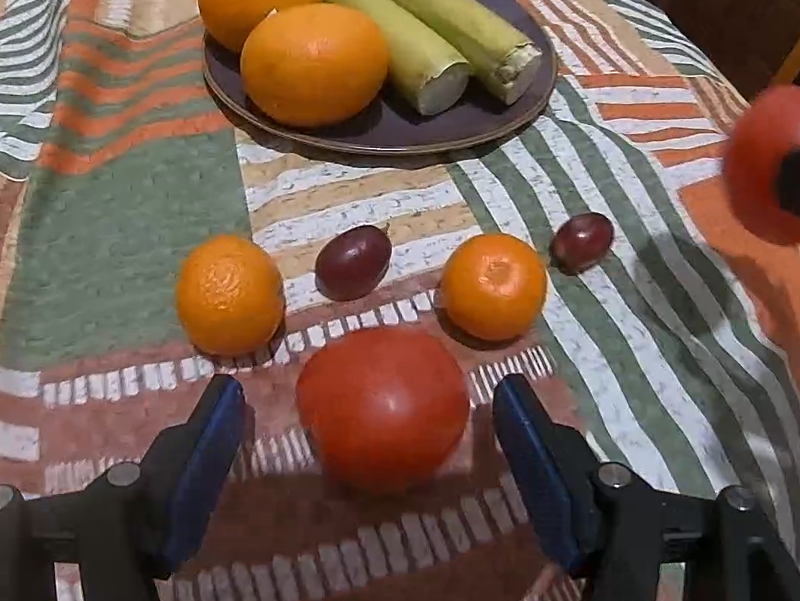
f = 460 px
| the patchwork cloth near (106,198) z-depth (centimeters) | 17.8 |
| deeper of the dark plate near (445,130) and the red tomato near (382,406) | dark plate |
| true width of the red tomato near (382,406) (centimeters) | 4.4 |
